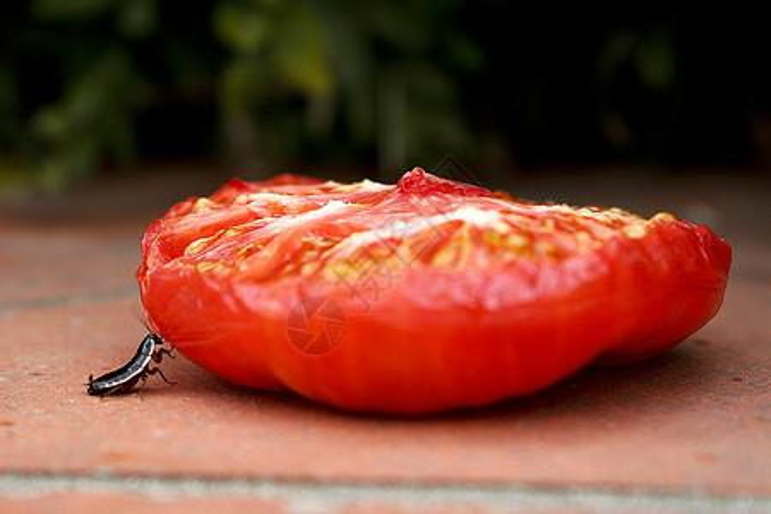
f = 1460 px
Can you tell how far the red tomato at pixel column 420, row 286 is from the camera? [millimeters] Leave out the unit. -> 225
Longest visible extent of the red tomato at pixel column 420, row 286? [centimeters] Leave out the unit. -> 9.2
